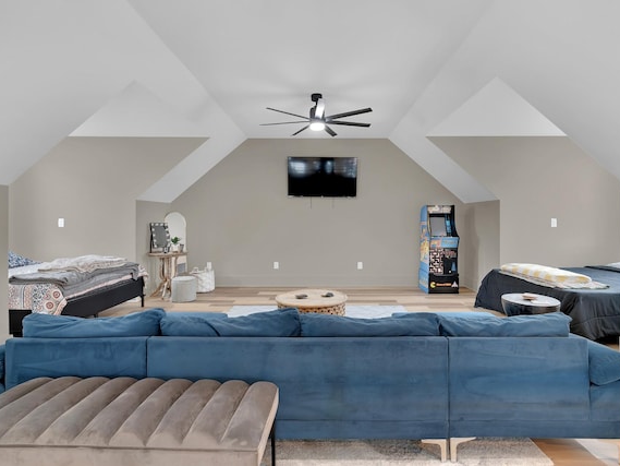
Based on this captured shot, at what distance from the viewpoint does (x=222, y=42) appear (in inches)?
121

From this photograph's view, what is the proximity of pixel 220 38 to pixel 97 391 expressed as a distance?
8.80 ft

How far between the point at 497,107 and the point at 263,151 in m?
3.90

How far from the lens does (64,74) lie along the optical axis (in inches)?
111

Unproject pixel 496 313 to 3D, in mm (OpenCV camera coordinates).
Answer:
(2420, 1046, 4654)

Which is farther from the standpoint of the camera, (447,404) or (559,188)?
(559,188)

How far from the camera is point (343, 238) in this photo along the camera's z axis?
666 centimetres

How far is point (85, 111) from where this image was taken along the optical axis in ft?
11.1

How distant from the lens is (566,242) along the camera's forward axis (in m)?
5.54

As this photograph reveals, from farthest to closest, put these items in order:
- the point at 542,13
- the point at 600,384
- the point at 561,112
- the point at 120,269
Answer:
the point at 120,269 → the point at 561,112 → the point at 542,13 → the point at 600,384

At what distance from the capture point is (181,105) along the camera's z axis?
14.2 ft

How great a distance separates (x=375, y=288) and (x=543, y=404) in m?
4.71

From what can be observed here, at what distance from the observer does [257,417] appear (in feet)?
4.56

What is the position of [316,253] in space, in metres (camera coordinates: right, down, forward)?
(0.13, 0.38, 6.69)

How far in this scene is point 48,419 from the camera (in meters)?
1.39

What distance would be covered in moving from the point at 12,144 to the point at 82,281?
62.4 inches

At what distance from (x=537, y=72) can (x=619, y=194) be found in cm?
416

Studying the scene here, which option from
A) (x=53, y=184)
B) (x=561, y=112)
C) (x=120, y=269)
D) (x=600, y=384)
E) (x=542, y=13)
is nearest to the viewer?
(x=600, y=384)

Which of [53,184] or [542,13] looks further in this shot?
[53,184]

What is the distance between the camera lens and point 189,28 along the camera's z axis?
286cm

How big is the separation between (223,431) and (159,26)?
2.88 metres

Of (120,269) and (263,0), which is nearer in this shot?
(263,0)

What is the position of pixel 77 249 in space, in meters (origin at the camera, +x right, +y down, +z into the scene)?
(-3.58, 0.25, 5.73)
